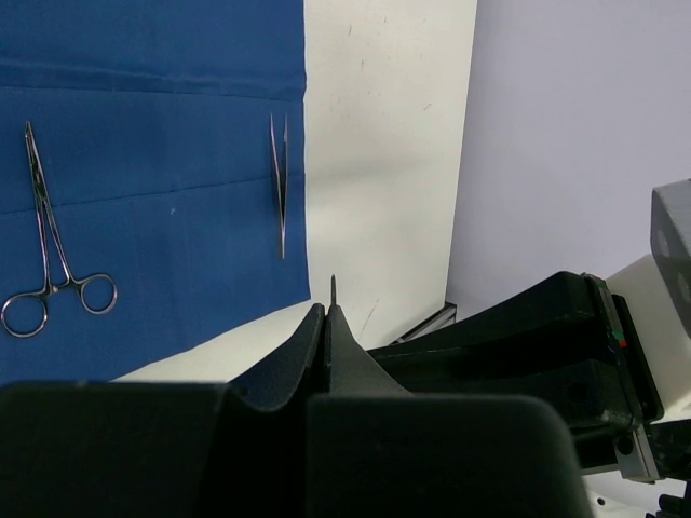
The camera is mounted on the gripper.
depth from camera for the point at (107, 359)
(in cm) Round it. about 30cm
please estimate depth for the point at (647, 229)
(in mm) about 575mm
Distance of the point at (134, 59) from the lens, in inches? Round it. about 10in
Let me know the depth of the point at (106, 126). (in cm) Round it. about 26cm
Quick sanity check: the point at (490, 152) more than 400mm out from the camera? yes
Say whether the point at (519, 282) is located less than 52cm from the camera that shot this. no
